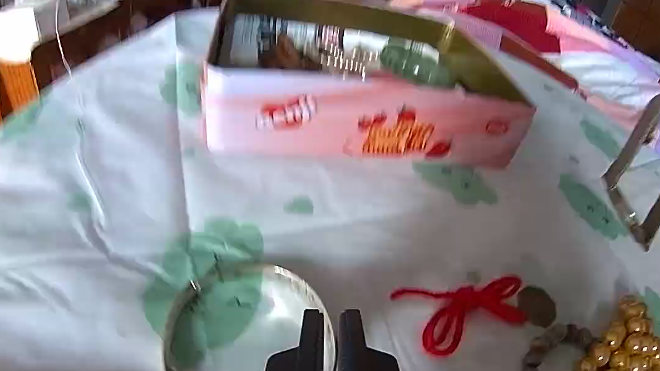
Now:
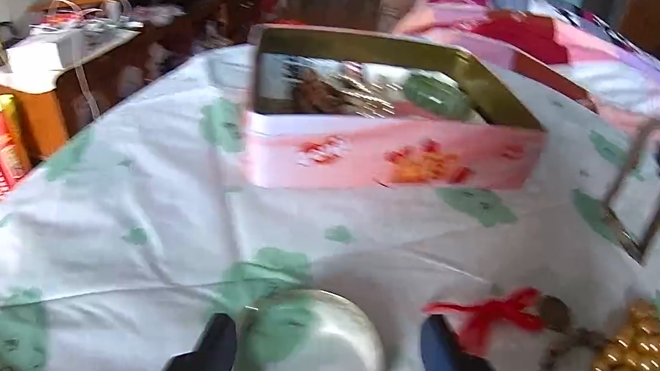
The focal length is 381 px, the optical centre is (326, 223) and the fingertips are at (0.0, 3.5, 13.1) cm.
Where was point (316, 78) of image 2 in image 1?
[288, 41]
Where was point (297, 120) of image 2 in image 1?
[259, 79]
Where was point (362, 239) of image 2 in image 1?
[326, 213]
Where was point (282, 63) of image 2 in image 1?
[252, 23]
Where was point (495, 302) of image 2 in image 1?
[471, 290]
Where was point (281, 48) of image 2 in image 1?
[252, 8]
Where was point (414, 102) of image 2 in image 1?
[393, 71]
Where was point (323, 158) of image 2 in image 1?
[286, 122]
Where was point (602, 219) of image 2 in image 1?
[591, 207]
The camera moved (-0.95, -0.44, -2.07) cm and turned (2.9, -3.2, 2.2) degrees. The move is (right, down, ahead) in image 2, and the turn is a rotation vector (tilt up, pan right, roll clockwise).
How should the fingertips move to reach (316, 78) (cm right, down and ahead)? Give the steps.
In image 1: (288, 41)
Lens distortion: too large to triangulate
Depth by eye: about 26.9 cm
Right of the camera: about -0.7 cm
Down from the camera: about -10.7 cm
Offset = (right, down, depth) - fingertips = (-0.7, -10.7, 26.9) - (0.0, 3.5, 13.1) = (-0.7, -14.2, 13.8) cm
Between the fingers? no
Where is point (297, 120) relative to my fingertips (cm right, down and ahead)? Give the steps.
In image 1: (259, 79)
Lens distortion: too large to triangulate
Depth by eye: about 18.9 cm
Right of the camera: about -1.5 cm
Down from the camera: about -5.3 cm
Offset = (right, down, depth) - fingertips = (-1.5, -5.3, 18.9) - (0.0, 3.5, 13.1) = (-1.5, -8.8, 5.8) cm
Between the fingers? no
